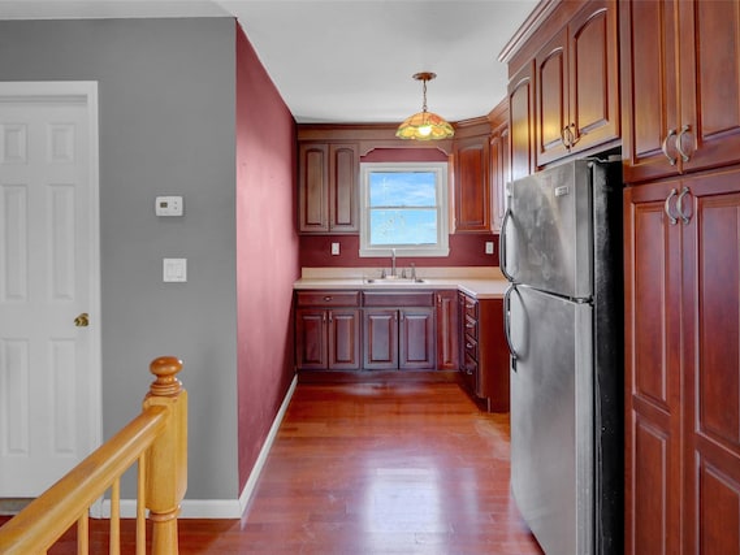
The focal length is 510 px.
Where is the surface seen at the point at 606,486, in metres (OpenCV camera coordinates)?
(0.79, 0.70, 1.72)

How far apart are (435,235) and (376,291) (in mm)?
1020

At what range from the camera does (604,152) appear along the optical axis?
188 centimetres

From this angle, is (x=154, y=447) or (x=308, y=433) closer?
(x=154, y=447)

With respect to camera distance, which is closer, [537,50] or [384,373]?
[537,50]

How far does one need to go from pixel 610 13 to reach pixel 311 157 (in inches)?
136

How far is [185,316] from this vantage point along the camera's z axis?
2.40 metres

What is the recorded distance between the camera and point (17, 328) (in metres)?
2.48

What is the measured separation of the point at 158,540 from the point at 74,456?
5.21 ft

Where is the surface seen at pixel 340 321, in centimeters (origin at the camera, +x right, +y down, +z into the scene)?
(-28, 40, 464)

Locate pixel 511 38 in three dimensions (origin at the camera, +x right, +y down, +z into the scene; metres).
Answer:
(0.72, -1.21, 2.59)

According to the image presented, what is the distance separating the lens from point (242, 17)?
2427 millimetres

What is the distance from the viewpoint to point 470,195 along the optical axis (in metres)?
4.87

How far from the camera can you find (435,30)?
8.77 feet

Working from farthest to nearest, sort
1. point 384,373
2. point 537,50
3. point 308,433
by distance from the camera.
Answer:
point 384,373, point 308,433, point 537,50

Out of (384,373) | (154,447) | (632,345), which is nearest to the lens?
(154,447)

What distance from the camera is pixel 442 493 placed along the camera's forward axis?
2640mm

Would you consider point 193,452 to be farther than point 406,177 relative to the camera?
No

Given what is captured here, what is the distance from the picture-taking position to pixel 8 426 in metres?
2.50

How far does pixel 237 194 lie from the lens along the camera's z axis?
7.93 feet

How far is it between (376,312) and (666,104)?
339cm

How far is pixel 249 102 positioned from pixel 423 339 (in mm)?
2710

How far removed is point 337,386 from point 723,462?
365 centimetres
